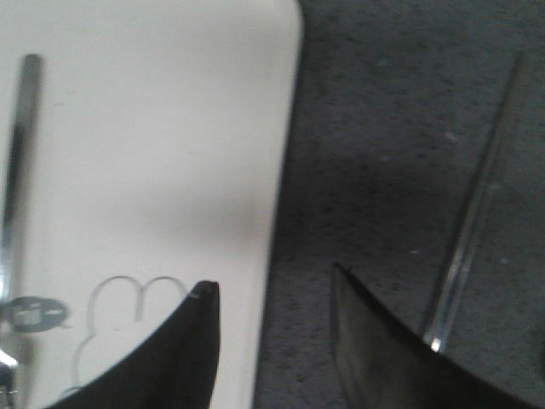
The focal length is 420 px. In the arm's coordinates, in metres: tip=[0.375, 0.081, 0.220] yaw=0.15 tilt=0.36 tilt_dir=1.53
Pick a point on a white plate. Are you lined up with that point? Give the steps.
White plate: at (154, 172)
Going straight down, the gripper lands at: (265, 256)
Offset right in the picture ≈ -0.056 m
Offset up in the picture ≈ 0.044 m
Picture right, in the arm's axes = (cos(yaw), sin(yaw)) = (cos(0.15), sin(0.15)) = (0.989, 0.149)
Picture up, in the arm's axes = (-sin(yaw), cos(yaw)) = (-0.149, 0.989)
Move = offset right × picture right + offset up × picture up = -0.056 × (0.989, 0.149) + 0.044 × (-0.149, 0.989) = (-0.062, 0.035) m
New position = tip + move = (0.375, 0.081) + (-0.062, 0.035) = (0.313, 0.116) m
Length of the move = √((-0.062)² + 0.035²) = 0.071 m
Lined up (within 0.02 m)? 0.071 ≥ 0.02, so no
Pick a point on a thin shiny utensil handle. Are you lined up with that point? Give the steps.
Thin shiny utensil handle: at (29, 81)
Going straight down, the gripper lands at: (265, 256)
Offset right in the picture ≈ -0.114 m
Offset up in the picture ≈ 0.089 m
Picture right, in the arm's axes = (cos(yaw), sin(yaw)) = (cos(0.15), sin(0.15)) = (0.989, 0.149)
Picture up, in the arm's axes = (-sin(yaw), cos(yaw)) = (-0.149, 0.989)
Move = offset right × picture right + offset up × picture up = -0.114 × (0.989, 0.149) + 0.089 × (-0.149, 0.989) = (-0.126, 0.071) m
New position = tip + move = (0.375, 0.081) + (-0.126, 0.071) = (0.249, 0.152) m
Length of the move = √((-0.126)² + 0.071²) = 0.145 m
Lined up (within 0.02 m)? 0.145 ≥ 0.02, so no
